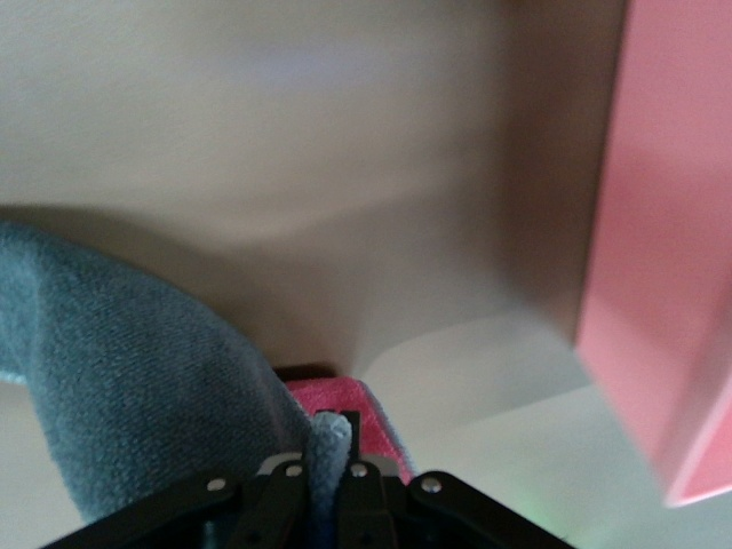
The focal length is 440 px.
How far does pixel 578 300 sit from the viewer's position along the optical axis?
0.272m

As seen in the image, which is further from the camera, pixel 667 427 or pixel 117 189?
pixel 667 427

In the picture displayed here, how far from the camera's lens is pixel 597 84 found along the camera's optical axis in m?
0.193

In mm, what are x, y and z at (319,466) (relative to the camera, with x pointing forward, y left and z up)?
(121, 13, -52)

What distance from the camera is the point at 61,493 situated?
0.900 feet

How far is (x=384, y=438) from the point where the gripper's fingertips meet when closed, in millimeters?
53

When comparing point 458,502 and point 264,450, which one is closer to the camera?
point 458,502

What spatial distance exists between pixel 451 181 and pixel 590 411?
10.05 inches

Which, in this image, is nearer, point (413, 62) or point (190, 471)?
point (190, 471)

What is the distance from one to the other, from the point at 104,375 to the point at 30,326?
0.165ft

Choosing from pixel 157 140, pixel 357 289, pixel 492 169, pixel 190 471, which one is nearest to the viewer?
pixel 190 471

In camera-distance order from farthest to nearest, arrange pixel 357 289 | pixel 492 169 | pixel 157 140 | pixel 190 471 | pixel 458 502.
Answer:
pixel 357 289 → pixel 492 169 → pixel 157 140 → pixel 190 471 → pixel 458 502

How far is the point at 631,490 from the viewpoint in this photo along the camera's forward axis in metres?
0.469

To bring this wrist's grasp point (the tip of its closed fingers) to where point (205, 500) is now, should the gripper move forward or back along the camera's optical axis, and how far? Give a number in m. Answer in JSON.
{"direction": "back", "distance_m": 0.061}

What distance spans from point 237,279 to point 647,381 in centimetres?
21.0

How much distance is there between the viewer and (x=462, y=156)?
20.0 cm

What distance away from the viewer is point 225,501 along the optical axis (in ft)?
0.342

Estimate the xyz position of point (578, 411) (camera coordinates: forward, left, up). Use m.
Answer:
(0.350, -0.166, -0.107)

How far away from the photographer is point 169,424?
0.486 feet

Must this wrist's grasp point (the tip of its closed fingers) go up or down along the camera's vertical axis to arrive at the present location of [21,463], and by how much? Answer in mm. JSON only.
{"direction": "down", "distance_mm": 48}

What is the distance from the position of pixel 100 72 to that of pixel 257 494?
14.7cm

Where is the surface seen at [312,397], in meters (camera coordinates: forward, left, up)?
(0.239, 0.030, -0.065)

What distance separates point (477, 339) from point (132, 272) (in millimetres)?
193

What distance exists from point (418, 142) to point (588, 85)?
0.079 meters

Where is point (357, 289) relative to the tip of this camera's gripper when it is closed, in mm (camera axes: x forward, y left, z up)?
(68, -5, 53)

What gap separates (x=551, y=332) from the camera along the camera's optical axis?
0.935 ft

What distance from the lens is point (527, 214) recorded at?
0.743ft
